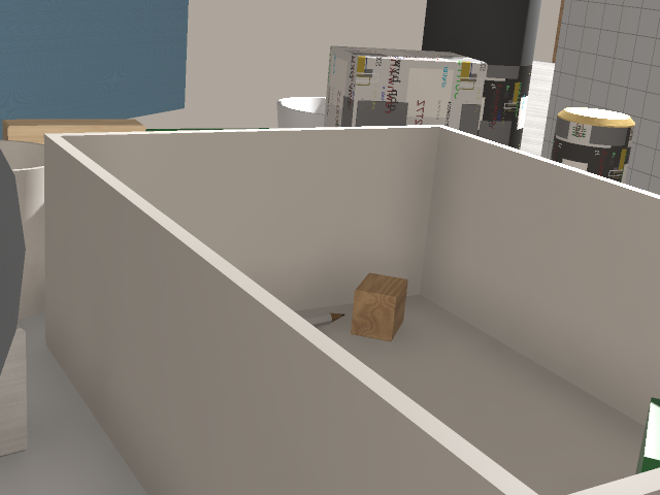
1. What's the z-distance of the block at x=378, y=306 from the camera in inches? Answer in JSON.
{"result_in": 22.1}
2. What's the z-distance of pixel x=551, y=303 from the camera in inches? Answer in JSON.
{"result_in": 21.2}
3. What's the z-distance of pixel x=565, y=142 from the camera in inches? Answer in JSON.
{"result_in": 25.5}
